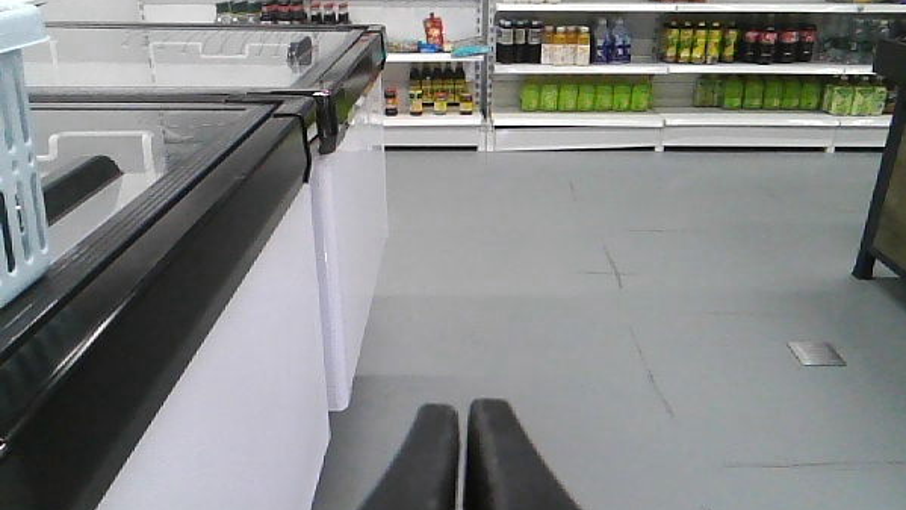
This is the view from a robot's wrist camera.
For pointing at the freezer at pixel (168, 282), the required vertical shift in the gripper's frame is down.
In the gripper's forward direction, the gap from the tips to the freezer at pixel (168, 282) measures 32.9 centimeters.
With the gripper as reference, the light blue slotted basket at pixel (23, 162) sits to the left.
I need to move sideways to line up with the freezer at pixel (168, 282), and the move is 17.8 centimeters left.
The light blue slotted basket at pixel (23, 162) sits 40.2 centimeters from the camera.
